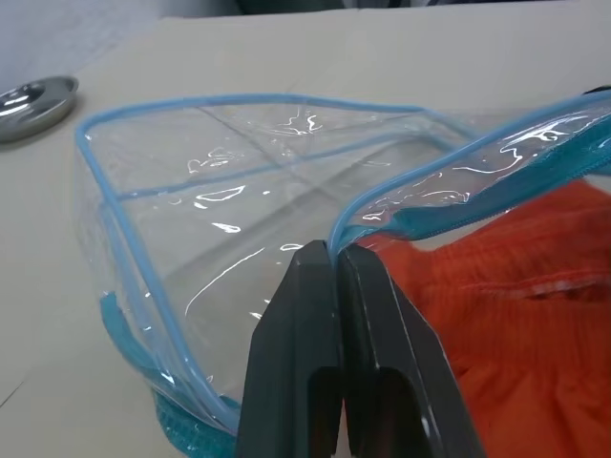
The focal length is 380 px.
pixel x=304, y=291 distance from viewpoint (cm):
7.0
line length pixel x=495, y=352 to pixel x=569, y=415 (cm):
3.0
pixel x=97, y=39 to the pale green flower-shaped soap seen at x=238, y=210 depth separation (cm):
Not visible
the metal dish seen at x=32, y=94 → pixel x=355, y=173 length (cm):
51.1
